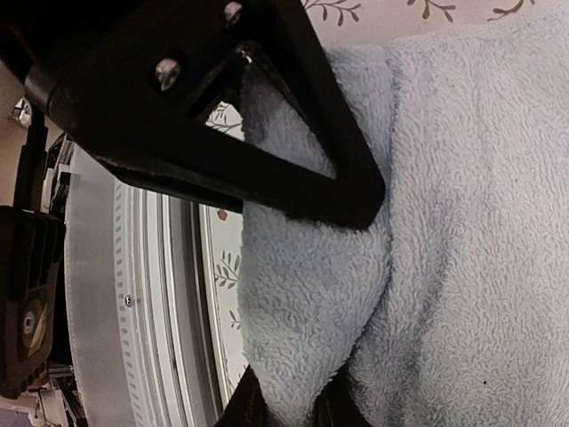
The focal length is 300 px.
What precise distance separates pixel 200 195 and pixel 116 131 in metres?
0.05

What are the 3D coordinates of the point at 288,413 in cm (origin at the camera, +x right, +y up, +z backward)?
(0.1, -5.2, -6.6)

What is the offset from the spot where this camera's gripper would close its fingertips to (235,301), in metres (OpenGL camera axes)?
(-0.027, 0.007, -0.053)

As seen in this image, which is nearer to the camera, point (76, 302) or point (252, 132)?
point (252, 132)

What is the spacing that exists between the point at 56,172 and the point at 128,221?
608mm

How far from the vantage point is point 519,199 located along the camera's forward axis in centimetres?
6.9

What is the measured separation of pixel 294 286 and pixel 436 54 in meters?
0.09

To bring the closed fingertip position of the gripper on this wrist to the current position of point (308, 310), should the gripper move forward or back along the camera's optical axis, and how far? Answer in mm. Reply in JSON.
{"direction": "back", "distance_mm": 17}

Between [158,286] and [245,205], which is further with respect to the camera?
[158,286]

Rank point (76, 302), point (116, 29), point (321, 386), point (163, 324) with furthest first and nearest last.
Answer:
point (76, 302), point (163, 324), point (321, 386), point (116, 29)

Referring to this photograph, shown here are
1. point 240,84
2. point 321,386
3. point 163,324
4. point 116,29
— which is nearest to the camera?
point 116,29

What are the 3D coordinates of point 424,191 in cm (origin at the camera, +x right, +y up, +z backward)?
(4.1, 0.6, -8.4)

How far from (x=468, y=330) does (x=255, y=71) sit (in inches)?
3.98

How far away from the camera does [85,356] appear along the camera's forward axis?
0.38 metres

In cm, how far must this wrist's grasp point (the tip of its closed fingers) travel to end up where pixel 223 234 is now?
8.4

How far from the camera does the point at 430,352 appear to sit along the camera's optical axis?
0.262 ft

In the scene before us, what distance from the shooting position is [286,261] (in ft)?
0.26

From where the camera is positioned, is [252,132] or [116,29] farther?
[252,132]

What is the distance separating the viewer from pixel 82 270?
392mm

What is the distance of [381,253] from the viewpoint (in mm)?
83

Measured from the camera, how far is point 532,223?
0.07 metres

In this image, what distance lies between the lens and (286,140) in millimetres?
82

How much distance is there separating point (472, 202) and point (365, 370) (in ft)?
0.21

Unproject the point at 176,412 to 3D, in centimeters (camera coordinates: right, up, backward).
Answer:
(-8.1, -14.8, -18.0)

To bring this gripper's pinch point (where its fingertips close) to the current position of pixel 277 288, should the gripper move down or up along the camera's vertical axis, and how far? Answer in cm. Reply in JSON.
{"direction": "up", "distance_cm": 3.2}

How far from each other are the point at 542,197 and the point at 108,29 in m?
0.11

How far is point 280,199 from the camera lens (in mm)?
69
